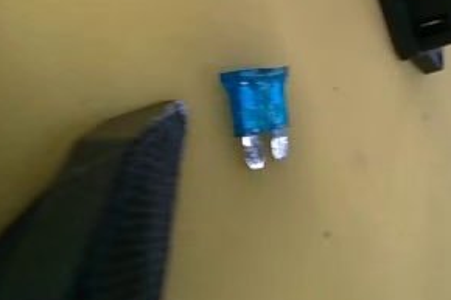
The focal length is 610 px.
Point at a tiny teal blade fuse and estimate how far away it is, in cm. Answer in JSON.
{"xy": [254, 103], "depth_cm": 11.7}
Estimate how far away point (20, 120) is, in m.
0.080
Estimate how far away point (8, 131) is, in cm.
7.8
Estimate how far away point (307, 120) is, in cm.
14.3
